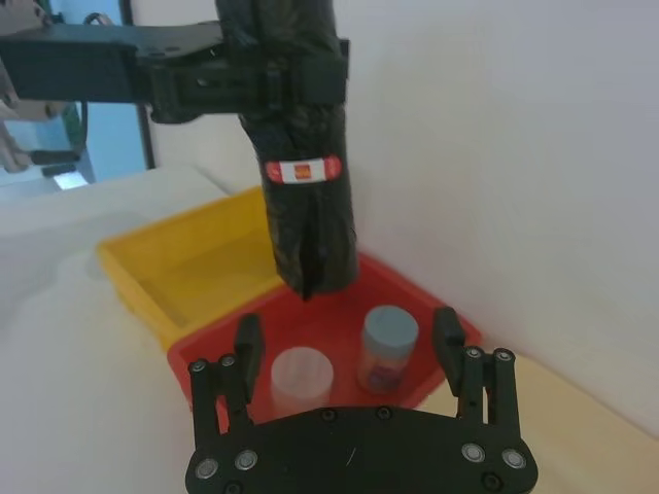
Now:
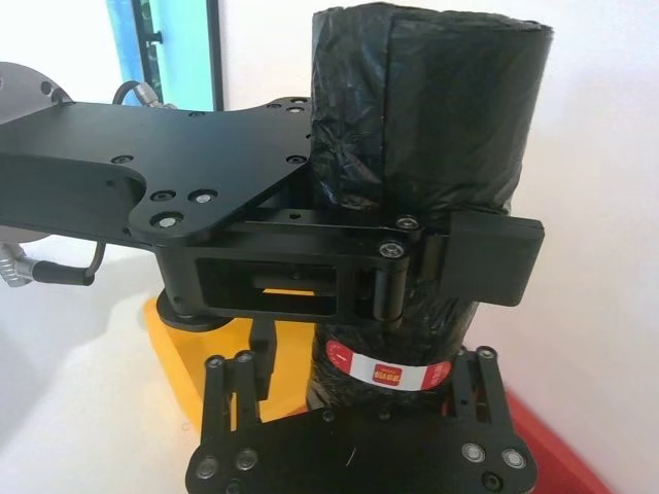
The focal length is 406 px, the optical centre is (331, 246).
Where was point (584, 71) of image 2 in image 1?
[428, 19]
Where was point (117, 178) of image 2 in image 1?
[114, 51]
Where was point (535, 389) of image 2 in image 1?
[427, 272]
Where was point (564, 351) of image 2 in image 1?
[441, 235]
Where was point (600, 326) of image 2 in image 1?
[461, 209]
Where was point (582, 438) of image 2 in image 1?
[459, 300]
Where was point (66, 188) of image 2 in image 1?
[82, 65]
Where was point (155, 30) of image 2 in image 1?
[58, 10]
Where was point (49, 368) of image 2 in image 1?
[8, 316]
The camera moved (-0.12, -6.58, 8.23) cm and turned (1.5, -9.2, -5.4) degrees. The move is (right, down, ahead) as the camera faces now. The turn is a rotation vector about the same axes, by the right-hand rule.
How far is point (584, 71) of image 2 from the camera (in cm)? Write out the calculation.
Match in image 1: (428, 19)
Lens distortion: small
Without the rotation = (428, 19) rotated by (-1.5, 9.2, 5.4) degrees = (520, 34)
Disparity in x = 520 − 584 = -64 px
Pixels from centre = 520 − 331 = 189 px
Depth = (focal length × move right − pixels from centre × move ahead) ÷ disparity = (406 × (-0.12) − 189 × 8.23) ÷ (-64) = (-48.72 − 1555.47) ÷ (-64) = -1604.19 ÷ (-64) = 25.1 cm
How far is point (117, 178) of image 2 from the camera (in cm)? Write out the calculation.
Match in image 1: (114, 51)
Lens distortion: small
Without the rotation = (114, 51) rotated by (-1.5, 9.2, 5.4) degrees = (211, 61)
Disparity in y = 61 − 178 = -117 px
Pixels from centre = 61 − 246 = -185 px
Depth = (focal length × move down − pixels from centre × move ahead) ÷ disparity = (406 × (-6.58) − (-185) × 8.23) ÷ (-117) = (-2671.48 − (-1522.55)) ÷ (-117) = -1148.93 ÷ (-117) = 9.8 cm
